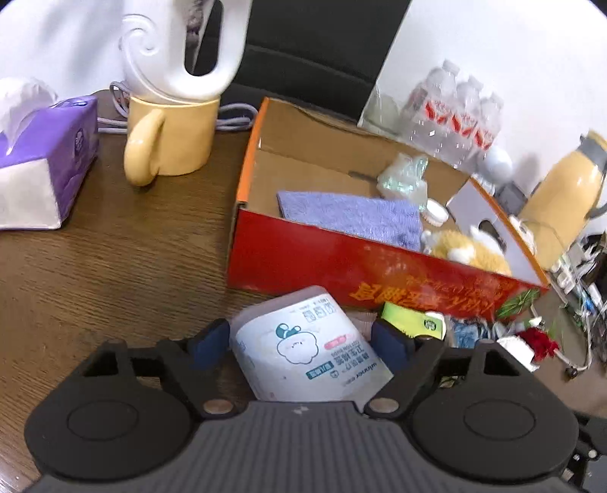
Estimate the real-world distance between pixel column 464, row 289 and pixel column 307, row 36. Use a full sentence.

The straight-line distance between pixel column 464, row 289 and pixel column 307, row 36 is 36.3 cm.

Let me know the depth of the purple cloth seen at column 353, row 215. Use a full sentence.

Seen from the camera, the purple cloth seen at column 353, row 215 lies at a depth of 26.4 cm.

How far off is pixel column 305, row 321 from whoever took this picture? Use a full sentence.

Pixel column 305, row 321 lies at roughly 13.1 cm from the camera.

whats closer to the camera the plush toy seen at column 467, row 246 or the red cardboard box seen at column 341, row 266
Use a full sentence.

Of the plush toy seen at column 467, row 246 and the red cardboard box seen at column 341, row 266, the one in front from the camera's view is the red cardboard box.

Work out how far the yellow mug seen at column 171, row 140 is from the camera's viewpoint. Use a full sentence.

Relative to the camera, the yellow mug seen at column 171, row 140 sits at a depth of 22.8 cm.

